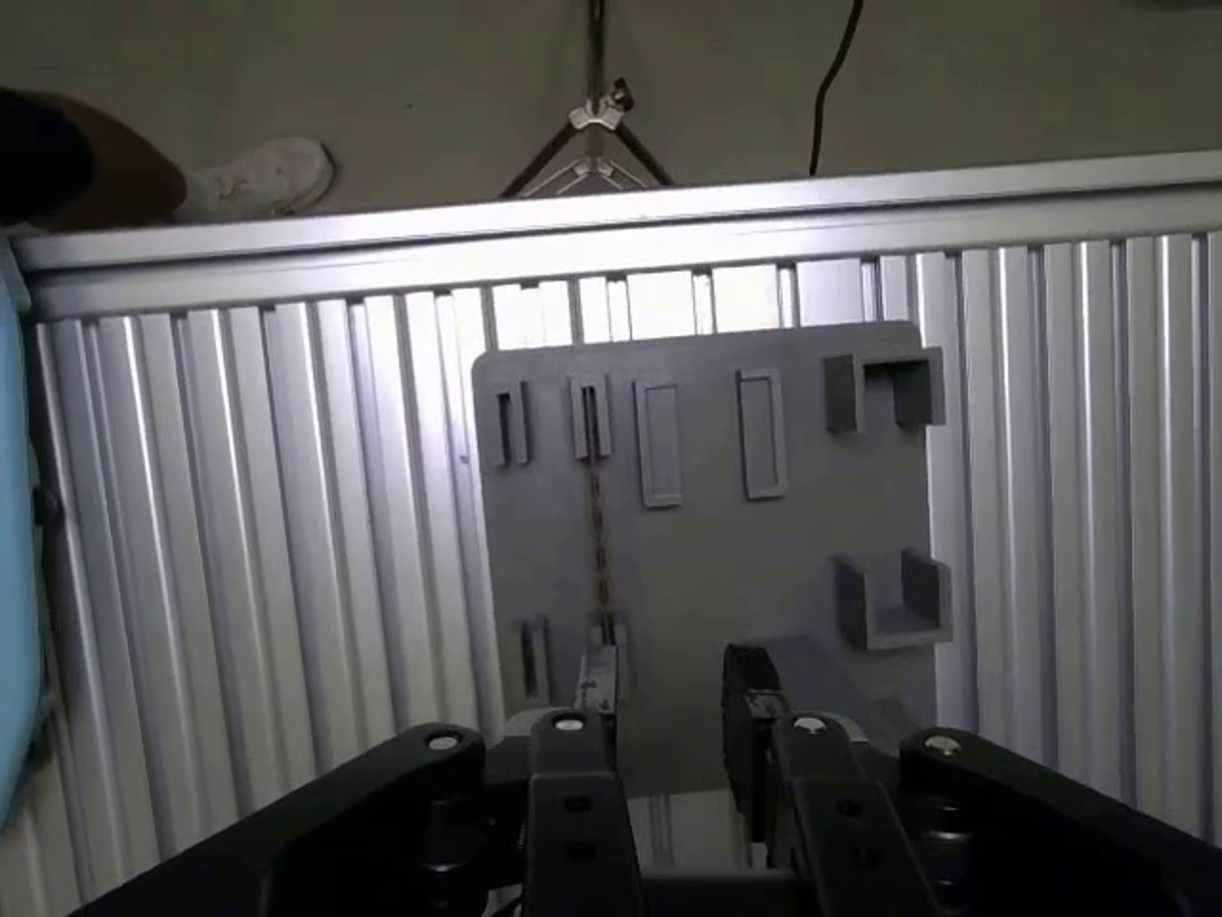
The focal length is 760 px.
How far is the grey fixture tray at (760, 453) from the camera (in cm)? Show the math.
Physical size: about 20.3 cm
Opposite edges: (494, 579), (926, 545)
Size in pixels = sqrt((926 - 494)^2 + (579 - 545)^2) = 433 px
Distance = focal length * physical size / size in pixels = 760 * 20.3 / 433 = 35.6 cm
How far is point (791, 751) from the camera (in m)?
0.106
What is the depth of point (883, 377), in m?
0.345
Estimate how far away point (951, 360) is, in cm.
35.4
